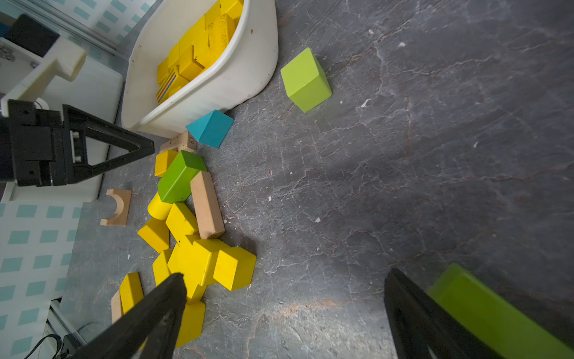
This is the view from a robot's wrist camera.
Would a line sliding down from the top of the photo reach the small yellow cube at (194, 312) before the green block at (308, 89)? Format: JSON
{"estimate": "no"}
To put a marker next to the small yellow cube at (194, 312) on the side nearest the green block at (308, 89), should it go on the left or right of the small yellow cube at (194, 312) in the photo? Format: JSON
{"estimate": "right"}
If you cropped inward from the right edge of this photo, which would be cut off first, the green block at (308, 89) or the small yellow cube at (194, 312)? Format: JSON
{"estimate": "the green block"}
